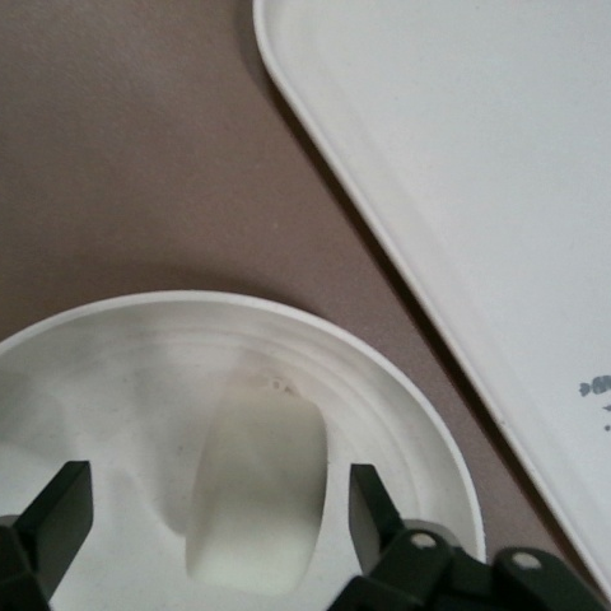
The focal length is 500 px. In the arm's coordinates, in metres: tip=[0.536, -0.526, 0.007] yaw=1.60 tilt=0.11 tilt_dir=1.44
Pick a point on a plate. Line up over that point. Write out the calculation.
Plate: pixel (31, 396)
Going straight down, the gripper lands at: (219, 497)
Gap right in the image ≈ -0.059 m
Gap up in the image ≈ 0.037 m
Image right, in the arm's axes = (cos(yaw), sin(yaw)) = (cos(1.60), sin(1.60)) = (-0.029, 1.000)
Image up, in the arm's axes = (-sin(yaw), cos(yaw)) = (-1.000, -0.029)
Move = gap right × image right + gap up × image up = -0.059 × (-0.029, 1.000) + 0.037 × (-1.000, -0.029) = (-0.035, -0.060) m
Goal = tip + move = (0.536, -0.526) + (-0.035, -0.060) = (0.501, -0.586) m
Distance to move = √((-0.035)² + (-0.060)²) = 0.069 m
Lined up to begin with (within 0.02 m)? 0.069 ≥ 0.02, so no
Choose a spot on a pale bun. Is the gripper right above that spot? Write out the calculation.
Pale bun: pixel (255, 497)
Going straight down, the gripper lands at: (219, 497)
Gap right in the image ≈ 0.008 m
Gap up in the image ≈ 0.015 m
Image right, in the arm's axes = (cos(yaw), sin(yaw)) = (cos(1.60), sin(1.60)) = (-0.029, 1.000)
Image up, in the arm's axes = (-sin(yaw), cos(yaw)) = (-1.000, -0.029)
Move = gap right × image right + gap up × image up = 0.008 × (-0.029, 1.000) + 0.015 × (-1.000, -0.029) = (-0.015, 0.008) m
Goal = tip + move = (0.536, -0.526) + (-0.015, 0.008) = (0.521, -0.518) m
Distance to move = √((-0.015)² + 0.008²) = 0.017 m
Lined up (within 0.02 m)? 0.017 < 0.02, so yes
